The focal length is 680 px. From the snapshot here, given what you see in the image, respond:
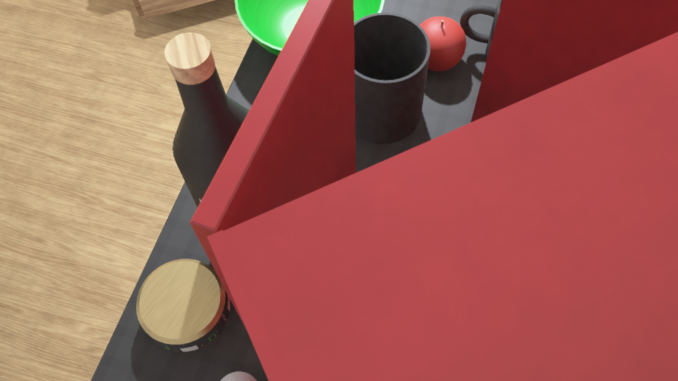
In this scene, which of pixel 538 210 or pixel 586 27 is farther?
pixel 586 27

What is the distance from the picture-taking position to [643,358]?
288mm

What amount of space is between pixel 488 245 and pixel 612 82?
0.385 feet

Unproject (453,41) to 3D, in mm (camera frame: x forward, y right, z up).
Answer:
(755, 128, 167)

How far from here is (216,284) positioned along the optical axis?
25.49 inches

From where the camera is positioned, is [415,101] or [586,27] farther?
[415,101]

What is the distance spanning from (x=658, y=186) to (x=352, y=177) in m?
0.147

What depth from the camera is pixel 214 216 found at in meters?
0.325

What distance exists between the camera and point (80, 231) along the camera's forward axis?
66.94 inches

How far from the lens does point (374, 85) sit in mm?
662

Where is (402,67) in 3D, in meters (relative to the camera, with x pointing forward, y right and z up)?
(0.762, 0.071, 0.138)

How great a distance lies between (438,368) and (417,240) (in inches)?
2.34

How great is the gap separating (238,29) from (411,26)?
1.379 metres

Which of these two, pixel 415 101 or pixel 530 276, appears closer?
pixel 530 276

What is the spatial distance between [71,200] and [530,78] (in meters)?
1.415

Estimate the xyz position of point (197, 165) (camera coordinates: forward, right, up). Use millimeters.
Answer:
(517, -108, 19)

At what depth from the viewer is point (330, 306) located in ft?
0.992

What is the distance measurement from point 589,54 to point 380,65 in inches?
10.43

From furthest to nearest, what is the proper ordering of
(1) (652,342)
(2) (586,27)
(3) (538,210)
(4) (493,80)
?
(4) (493,80)
(2) (586,27)
(3) (538,210)
(1) (652,342)

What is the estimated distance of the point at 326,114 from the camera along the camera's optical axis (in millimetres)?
454

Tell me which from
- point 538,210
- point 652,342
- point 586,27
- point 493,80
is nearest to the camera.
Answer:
point 652,342

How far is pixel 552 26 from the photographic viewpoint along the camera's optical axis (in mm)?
565

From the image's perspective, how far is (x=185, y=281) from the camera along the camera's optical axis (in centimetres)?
65.0
